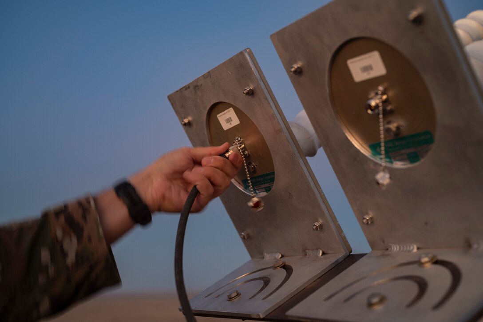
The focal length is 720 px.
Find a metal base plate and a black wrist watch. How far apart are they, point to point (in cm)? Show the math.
Metal base plate: at (262, 285), depth: about 84.7 cm
Black wrist watch: at (133, 203), depth: about 89.3 cm
Gap across the image: about 18.5 cm
Depth gap = 89.3 - 84.7 = 4.6 cm
Distance = sqrt(gap across the image^2 + depth gap^2) = sqrt(18.5^2 + 4.6^2) = 19.1 cm
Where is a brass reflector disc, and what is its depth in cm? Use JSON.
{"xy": [401, 94], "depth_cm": 70.7}
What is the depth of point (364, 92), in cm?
73.7
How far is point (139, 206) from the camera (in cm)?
89.6
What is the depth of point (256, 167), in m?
0.903
